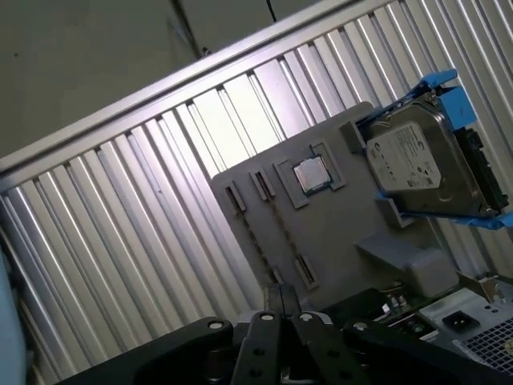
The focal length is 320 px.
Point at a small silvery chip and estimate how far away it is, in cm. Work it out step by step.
Pixel: (313, 176)
Edge pixels: (305, 159), (318, 187)
Size in pixels = √((318 - 305)² + (187 - 159)²) = 31 px
Actual size ≈ 3.4 cm
Depth = focal length · actual size / size in pixels = 320 · 3.4 / 31 = 35.1 cm
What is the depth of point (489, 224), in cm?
22.2
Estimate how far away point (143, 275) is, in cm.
36.7
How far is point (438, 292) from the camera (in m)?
0.23
